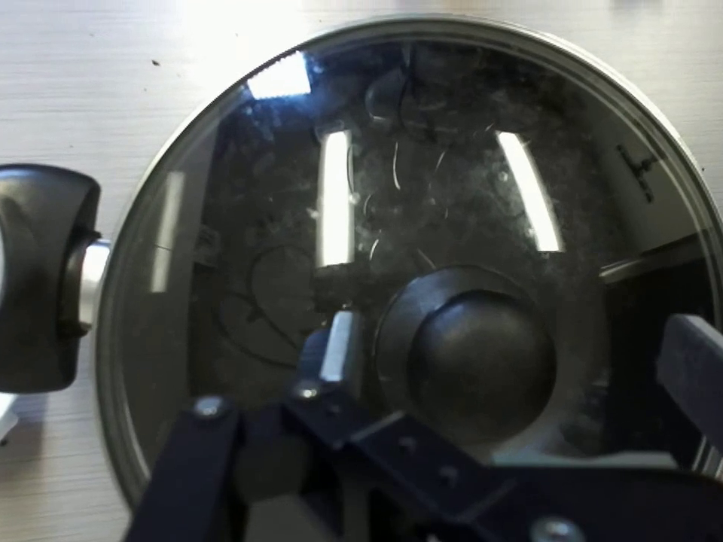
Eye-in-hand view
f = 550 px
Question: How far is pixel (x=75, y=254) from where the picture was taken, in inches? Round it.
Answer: Looks like 9 inches.

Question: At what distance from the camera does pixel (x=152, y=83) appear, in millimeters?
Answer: Somewhere near 310 millimeters.

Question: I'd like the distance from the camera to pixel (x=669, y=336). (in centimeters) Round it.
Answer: Close to 15 centimeters.

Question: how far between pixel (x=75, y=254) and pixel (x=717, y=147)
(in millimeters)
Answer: Just about 352 millimeters.

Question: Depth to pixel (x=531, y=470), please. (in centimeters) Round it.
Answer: It's about 9 centimeters away.

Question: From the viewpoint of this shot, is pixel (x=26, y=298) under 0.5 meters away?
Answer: yes

